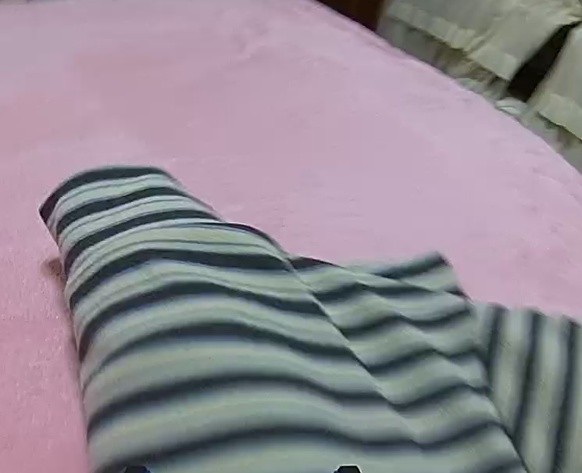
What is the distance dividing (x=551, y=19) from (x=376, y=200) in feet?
3.681

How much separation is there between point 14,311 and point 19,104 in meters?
0.329

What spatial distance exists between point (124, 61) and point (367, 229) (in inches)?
17.02

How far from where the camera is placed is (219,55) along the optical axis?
2.159 feet

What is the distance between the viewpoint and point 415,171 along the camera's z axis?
1.488 ft

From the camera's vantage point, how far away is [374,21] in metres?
2.698

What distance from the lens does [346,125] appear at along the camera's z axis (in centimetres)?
51.1

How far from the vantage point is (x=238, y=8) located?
995 mm

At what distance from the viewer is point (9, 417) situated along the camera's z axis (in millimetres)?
169

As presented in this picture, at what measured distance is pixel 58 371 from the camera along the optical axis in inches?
7.56

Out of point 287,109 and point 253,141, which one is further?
point 287,109

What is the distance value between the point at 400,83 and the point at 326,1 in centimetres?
217.5

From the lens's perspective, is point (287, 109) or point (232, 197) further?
point (287, 109)

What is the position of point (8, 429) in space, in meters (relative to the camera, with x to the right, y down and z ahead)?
(-0.119, 0.076, 0.164)

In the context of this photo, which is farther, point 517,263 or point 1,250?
point 517,263

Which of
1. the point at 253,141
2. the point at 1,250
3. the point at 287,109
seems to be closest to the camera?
the point at 1,250

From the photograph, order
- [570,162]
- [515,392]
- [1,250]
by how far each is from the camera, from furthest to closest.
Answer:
[570,162]
[1,250]
[515,392]

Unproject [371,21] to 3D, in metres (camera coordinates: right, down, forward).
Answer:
(0.504, -1.328, 2.698)

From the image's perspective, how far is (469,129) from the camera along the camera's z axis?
59.3 centimetres

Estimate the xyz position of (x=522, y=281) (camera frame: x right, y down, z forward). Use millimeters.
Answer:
(183, 26, 349)

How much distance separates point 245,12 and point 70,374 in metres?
0.933

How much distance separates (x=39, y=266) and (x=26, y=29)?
2.319 ft

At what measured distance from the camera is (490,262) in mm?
357
